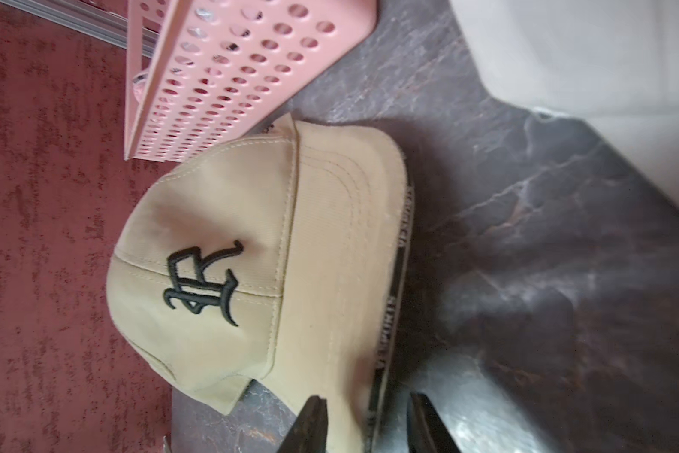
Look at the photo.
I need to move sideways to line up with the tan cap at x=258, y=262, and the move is 57 millimeters left.
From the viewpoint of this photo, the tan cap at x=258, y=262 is 154 millimeters away.
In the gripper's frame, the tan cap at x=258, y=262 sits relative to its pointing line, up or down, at 12 millimeters up.
